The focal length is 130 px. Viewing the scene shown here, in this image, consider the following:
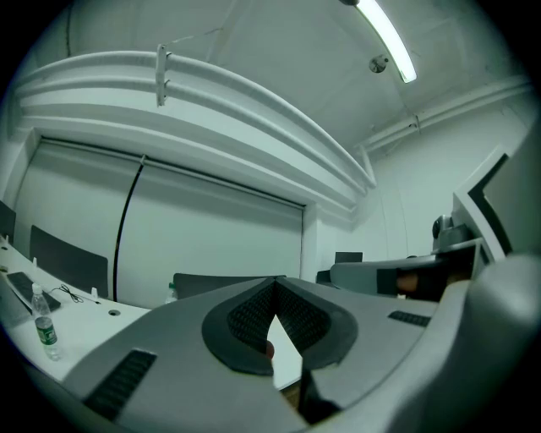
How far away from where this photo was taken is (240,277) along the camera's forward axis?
2.572ft

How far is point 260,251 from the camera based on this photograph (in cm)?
119.4

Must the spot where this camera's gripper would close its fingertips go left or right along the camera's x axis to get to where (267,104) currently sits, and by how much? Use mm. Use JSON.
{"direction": "left", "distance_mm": 38}

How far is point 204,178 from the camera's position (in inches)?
39.65

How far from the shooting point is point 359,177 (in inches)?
48.53

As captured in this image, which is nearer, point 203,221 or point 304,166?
point 203,221

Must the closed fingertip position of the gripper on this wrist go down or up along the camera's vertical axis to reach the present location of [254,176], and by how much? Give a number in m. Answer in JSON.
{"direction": "up", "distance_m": 0.395}

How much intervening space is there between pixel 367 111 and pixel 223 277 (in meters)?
2.76

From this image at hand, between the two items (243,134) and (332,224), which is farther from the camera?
(332,224)

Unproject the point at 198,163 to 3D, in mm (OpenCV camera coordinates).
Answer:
(-596, -417, 902)

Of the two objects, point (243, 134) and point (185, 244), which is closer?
point (185, 244)

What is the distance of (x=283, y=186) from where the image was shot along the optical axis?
4.061 feet

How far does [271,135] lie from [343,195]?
1.38 meters

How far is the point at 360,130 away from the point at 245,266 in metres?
2.70

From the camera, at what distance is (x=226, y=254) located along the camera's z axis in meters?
1.01

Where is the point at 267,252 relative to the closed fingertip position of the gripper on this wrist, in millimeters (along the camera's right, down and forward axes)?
(-56, 313, 1119)

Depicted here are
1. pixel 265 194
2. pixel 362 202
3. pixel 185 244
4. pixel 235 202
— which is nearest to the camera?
pixel 185 244

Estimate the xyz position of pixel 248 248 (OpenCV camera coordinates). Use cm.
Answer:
(-22.1, 29.9, 112.9)

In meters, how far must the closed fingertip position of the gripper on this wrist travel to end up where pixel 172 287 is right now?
0.69

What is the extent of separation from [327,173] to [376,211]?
3.486 ft

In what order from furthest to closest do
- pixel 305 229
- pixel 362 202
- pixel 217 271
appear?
pixel 362 202 → pixel 305 229 → pixel 217 271

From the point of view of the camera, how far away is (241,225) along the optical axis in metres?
1.14

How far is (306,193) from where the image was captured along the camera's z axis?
1.41m

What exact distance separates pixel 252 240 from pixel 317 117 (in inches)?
81.50

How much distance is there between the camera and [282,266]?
4.237ft

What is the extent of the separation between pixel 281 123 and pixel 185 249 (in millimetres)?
1581

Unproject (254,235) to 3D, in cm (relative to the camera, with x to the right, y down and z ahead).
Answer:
(-16.7, 19.2, 119.4)
